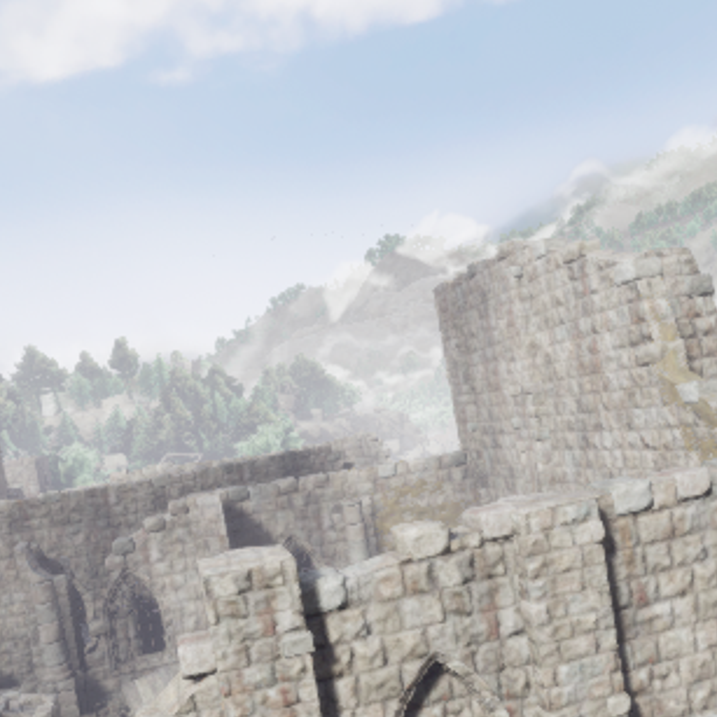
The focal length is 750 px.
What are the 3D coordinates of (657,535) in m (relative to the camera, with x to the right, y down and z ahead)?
(4.75, 2.89, 11.73)

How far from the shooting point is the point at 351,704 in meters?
10.2

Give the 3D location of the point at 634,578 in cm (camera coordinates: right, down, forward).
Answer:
(434, 352, 1154)

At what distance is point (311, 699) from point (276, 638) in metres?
1.00

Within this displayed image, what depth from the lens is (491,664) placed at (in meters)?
10.8

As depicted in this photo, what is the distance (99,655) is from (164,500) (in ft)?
20.9

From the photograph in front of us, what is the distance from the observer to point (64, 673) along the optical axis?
2155cm

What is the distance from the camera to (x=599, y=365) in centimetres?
1862

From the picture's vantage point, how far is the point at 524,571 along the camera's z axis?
35.6 feet

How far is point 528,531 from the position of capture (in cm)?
1083

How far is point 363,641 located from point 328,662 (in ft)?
1.92

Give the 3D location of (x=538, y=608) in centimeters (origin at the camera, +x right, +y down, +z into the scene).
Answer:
(264, 373, 1068)

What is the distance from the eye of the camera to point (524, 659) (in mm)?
10933

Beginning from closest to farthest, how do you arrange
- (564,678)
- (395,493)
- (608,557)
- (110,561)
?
1. (564,678)
2. (608,557)
3. (110,561)
4. (395,493)

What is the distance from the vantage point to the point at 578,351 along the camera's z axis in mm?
19465

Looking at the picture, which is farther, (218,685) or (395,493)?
(395,493)

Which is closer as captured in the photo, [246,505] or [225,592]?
[225,592]

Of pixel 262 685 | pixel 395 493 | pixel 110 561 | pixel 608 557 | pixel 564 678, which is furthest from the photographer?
pixel 395 493

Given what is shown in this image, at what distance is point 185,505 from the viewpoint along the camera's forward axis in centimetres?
2360

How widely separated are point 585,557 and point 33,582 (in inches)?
688

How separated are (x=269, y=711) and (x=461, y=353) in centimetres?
1805

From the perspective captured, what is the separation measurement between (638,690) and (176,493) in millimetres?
19298

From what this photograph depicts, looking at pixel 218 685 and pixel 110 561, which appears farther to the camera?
pixel 110 561
